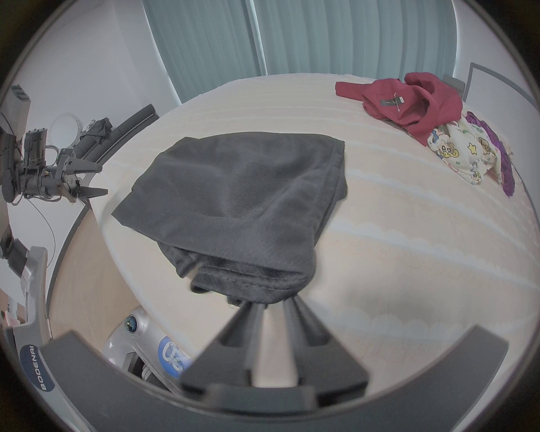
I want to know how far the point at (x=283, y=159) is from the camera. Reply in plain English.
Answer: 5.8 in.
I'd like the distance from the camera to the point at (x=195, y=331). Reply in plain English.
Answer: It's roughly 3.6 in from the lens.
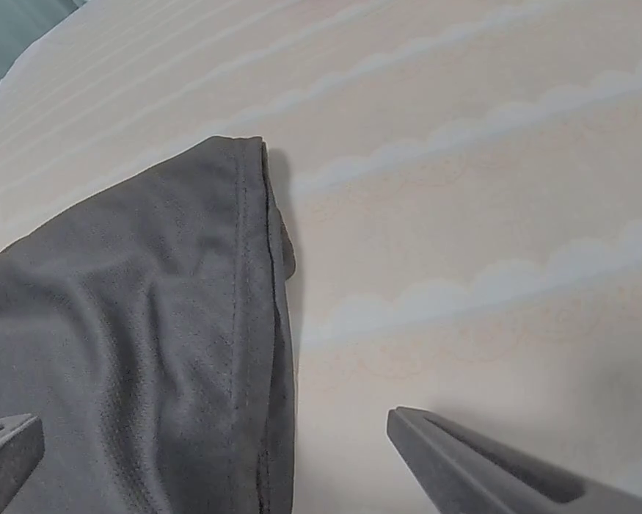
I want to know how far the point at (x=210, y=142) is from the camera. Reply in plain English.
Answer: 7.9 in.
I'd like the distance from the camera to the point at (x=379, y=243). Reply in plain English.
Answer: It's roughly 6.4 in from the lens.
